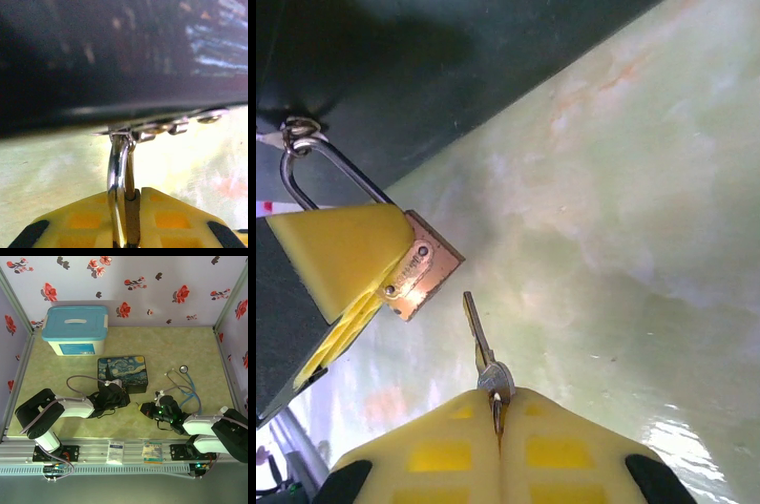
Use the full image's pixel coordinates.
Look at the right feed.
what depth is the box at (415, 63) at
0.110 meters
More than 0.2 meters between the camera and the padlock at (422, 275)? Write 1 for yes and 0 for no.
0
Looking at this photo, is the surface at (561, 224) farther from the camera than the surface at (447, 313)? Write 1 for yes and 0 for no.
0
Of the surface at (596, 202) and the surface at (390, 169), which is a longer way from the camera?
the surface at (390, 169)
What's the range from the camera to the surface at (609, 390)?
0.109 meters
